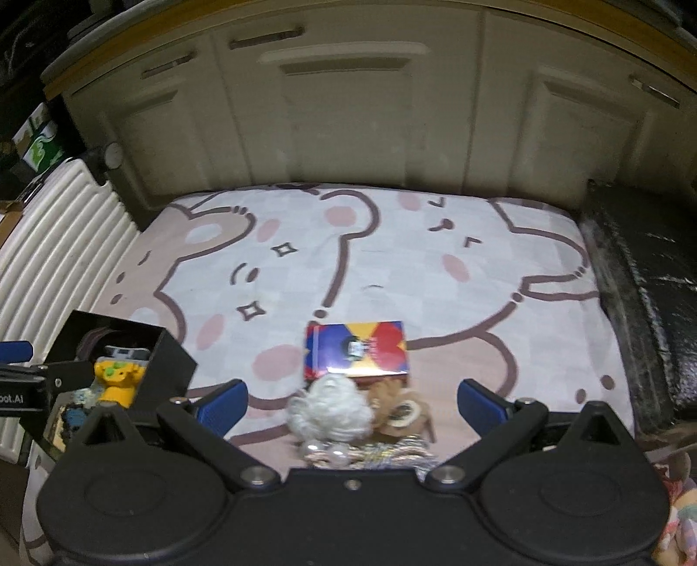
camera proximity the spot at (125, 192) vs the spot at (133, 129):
the spot at (133, 129)
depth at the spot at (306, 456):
22.7 centimeters
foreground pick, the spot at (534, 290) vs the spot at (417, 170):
the spot at (534, 290)
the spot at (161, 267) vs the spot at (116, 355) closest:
the spot at (116, 355)
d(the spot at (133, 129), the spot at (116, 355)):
44.2 centimeters
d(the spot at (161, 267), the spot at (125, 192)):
28.7 centimeters
